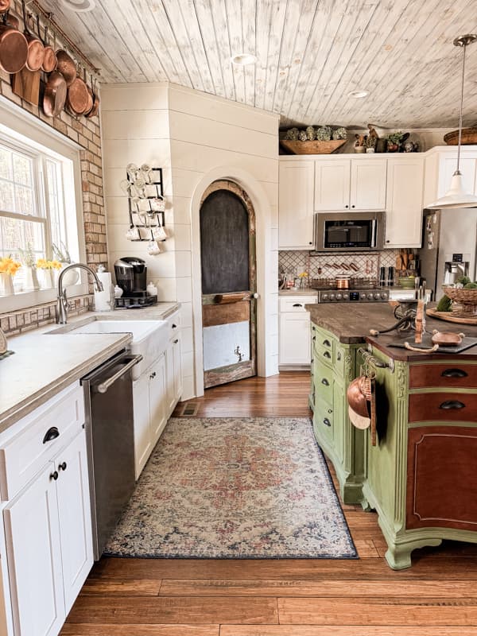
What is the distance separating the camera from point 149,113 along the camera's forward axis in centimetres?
384

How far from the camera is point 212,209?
4391 millimetres

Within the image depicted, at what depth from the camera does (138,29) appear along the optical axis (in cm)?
289

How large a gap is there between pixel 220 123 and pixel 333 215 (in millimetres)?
1684

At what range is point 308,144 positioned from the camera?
5.04 metres

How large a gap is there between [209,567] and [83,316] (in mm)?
1928

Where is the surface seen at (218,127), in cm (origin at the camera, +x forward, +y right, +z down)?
(422, -20, -184)

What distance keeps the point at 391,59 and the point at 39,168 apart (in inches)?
109

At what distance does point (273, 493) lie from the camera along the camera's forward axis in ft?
8.30

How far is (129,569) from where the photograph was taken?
6.37 feet

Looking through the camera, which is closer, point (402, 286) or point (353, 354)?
point (353, 354)

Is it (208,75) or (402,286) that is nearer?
(208,75)

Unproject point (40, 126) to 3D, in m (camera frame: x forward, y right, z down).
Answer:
(2.73, -1.24, -1.20)

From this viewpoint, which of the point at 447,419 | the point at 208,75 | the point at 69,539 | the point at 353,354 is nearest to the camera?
the point at 69,539

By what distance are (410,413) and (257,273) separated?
3.13m

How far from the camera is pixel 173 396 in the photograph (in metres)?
3.63

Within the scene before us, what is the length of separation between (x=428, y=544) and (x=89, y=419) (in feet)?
5.12

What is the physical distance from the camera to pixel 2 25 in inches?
84.4

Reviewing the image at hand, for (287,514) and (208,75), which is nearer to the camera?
(287,514)

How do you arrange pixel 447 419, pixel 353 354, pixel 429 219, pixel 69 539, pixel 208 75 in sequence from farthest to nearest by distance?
1. pixel 429 219
2. pixel 208 75
3. pixel 353 354
4. pixel 447 419
5. pixel 69 539

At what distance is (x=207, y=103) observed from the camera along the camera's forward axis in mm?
4102

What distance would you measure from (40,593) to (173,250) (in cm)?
306

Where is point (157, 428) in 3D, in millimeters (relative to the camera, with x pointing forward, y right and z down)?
(3014, -558, 761)
